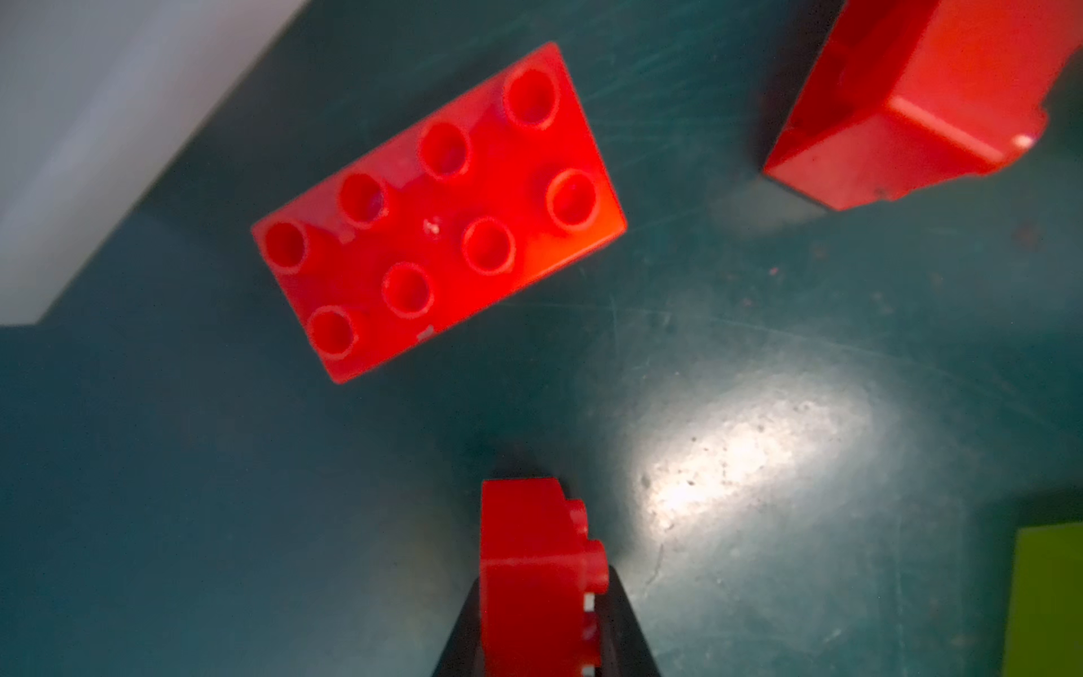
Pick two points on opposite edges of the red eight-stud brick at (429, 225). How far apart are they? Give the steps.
Physical span ≈ 7.0 cm
Opposite edges: (290, 303), (593, 135)
Apparent span = √((593 − 290)² + (303 − 135)²) = 346 px
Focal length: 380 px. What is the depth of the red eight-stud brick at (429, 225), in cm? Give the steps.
Distance = focal length × physical span / apparent span = 380 × 7.0 / 346 = 7.7 cm
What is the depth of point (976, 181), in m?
0.081
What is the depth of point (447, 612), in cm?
10.6
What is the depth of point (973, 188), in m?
0.081
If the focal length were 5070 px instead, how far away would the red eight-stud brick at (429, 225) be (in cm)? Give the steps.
Distance = focal length × physical span / apparent span = 5070 × 7.0 / 346 = 102.6 cm
